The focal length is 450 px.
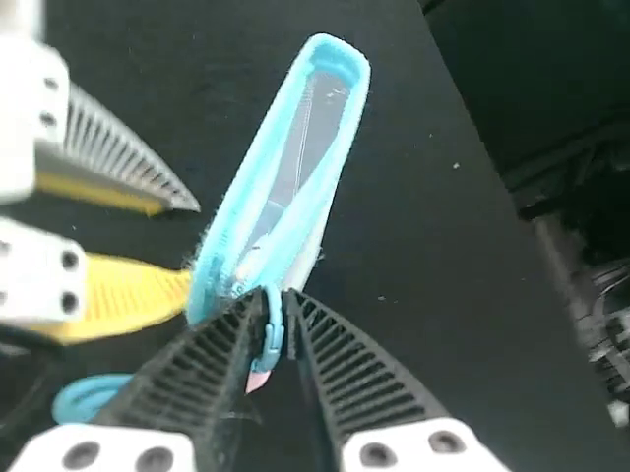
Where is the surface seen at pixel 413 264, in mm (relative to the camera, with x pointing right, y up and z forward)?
(96, -30, 409)

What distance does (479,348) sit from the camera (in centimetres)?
40.6

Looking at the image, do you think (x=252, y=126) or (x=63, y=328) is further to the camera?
(x=252, y=126)

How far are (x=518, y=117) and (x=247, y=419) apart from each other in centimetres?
60.0

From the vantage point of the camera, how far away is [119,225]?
1.072 ft

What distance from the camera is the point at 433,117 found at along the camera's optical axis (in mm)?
478

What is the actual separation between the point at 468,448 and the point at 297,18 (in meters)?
0.457

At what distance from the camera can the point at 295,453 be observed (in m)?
0.323

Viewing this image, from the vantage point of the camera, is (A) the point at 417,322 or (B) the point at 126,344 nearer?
(B) the point at 126,344

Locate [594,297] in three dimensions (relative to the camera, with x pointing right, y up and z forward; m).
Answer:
(0.908, -0.210, 1.430)

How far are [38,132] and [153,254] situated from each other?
0.675ft

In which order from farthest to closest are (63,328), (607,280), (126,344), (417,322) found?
(607,280) > (417,322) > (126,344) > (63,328)

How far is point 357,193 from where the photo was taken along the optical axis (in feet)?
1.352

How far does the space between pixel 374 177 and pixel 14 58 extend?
1.084 feet

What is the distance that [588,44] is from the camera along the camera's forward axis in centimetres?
59.6

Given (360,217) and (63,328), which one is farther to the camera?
(360,217)

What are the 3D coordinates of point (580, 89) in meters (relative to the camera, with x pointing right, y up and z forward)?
(0.376, 0.197, 0.622)

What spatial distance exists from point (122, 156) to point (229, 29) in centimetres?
30.3

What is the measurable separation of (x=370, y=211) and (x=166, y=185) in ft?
0.832

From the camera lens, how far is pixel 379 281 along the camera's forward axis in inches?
15.37

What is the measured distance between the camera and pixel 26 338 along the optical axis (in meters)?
0.115

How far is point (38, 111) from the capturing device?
13.3 cm

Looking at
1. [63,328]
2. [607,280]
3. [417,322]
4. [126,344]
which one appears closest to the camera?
[63,328]
